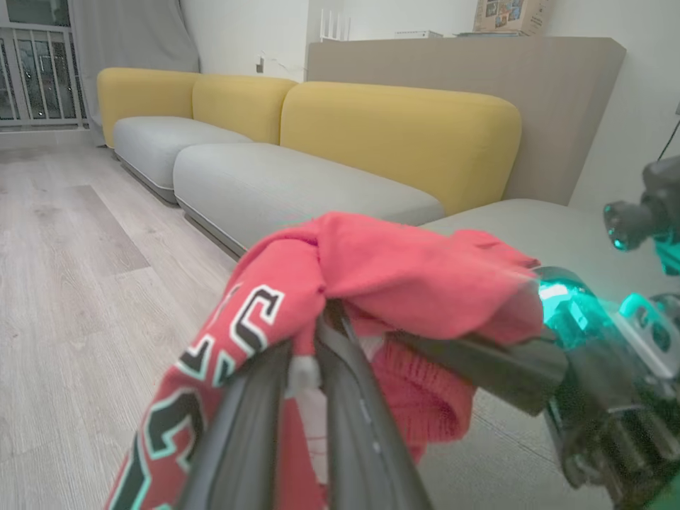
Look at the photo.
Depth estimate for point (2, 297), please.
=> 95.1 cm
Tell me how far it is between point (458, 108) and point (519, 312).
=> 124.7 cm
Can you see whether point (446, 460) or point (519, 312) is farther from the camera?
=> Point (446, 460)
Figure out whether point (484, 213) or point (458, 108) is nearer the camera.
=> Point (484, 213)
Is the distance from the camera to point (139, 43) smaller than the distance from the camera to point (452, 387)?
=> No
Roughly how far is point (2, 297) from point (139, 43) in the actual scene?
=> 269.9 cm
